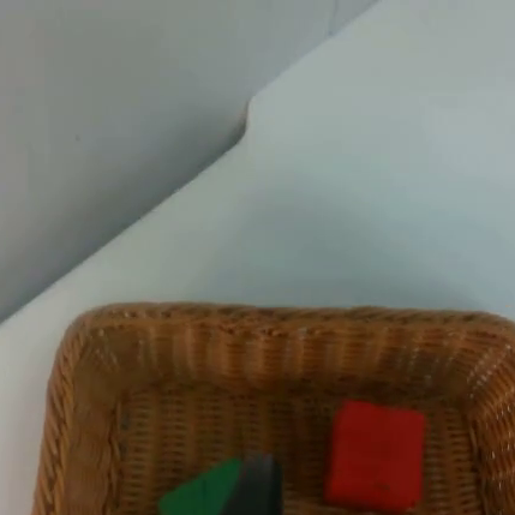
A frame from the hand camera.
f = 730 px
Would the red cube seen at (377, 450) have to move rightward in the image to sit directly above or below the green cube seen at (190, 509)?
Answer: No
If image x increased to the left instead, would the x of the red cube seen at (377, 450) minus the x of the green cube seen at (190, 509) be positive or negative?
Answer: Negative
